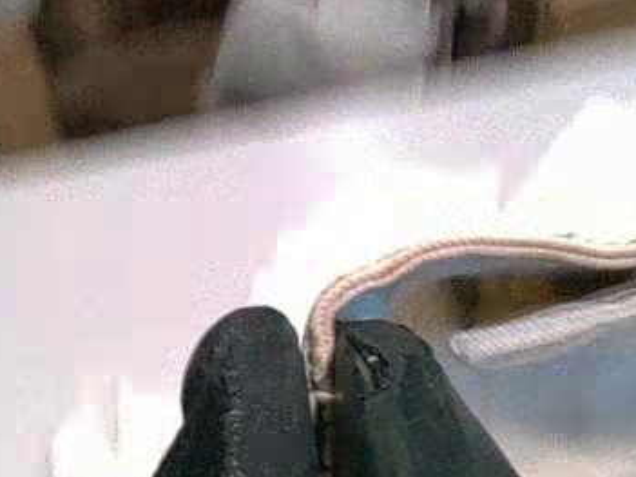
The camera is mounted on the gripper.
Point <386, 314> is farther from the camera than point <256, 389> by 30 mm.
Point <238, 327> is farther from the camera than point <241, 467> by 20 mm.
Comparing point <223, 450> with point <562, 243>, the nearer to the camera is point <223, 450>.
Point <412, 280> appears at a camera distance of 106 mm.
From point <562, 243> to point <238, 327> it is 57 mm.
